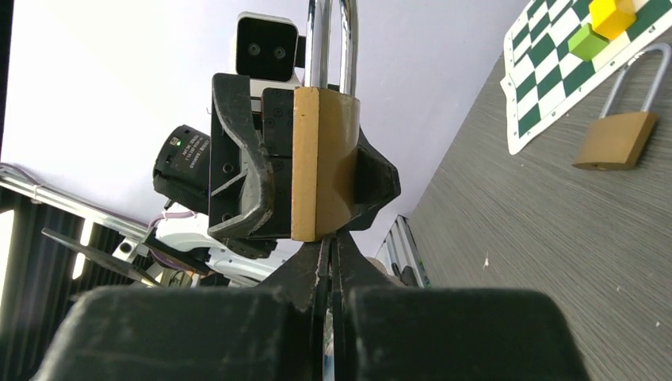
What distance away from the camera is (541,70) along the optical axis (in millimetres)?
463

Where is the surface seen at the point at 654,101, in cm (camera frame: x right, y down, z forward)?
(25.9, -7.4, 27.8)

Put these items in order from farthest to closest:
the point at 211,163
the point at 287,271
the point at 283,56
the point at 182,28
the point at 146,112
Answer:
the point at 146,112 > the point at 182,28 > the point at 283,56 > the point at 211,163 > the point at 287,271

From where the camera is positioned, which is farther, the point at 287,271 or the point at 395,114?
the point at 395,114

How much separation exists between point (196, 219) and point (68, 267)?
350.2 cm

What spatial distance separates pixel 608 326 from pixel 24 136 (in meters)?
1.085

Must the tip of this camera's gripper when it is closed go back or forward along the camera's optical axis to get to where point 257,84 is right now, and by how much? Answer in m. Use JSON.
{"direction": "forward", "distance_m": 0.092}

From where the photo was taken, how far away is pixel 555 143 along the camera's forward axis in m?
0.377

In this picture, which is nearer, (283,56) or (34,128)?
(283,56)

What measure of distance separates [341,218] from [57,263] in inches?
145.66

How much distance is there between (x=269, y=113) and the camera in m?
0.223

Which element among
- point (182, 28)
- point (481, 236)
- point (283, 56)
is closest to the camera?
point (283, 56)

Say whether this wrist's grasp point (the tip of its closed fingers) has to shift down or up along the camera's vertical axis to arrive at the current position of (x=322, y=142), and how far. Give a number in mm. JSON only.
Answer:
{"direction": "up", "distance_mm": 34}

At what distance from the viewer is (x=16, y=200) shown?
2.320 m

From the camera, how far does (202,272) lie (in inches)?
21.15

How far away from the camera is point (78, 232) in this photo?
118.51 inches

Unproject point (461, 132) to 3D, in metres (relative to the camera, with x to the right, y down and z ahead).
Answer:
(0.237, -0.112, 0.655)

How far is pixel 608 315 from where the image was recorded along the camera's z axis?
244mm

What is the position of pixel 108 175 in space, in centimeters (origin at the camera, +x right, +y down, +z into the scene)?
(-54.5, -3.9, 80.5)

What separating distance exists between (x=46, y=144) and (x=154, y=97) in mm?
297

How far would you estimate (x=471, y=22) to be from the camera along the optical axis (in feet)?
2.199

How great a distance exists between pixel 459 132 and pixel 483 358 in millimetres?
688

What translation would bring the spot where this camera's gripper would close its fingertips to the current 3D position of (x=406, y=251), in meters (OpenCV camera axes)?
(0.137, 0.100, 0.527)

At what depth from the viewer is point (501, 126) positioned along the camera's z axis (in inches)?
20.18

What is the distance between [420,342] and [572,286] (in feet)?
1.047

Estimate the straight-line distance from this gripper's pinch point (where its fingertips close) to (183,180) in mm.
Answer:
174

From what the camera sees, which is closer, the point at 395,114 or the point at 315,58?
the point at 315,58
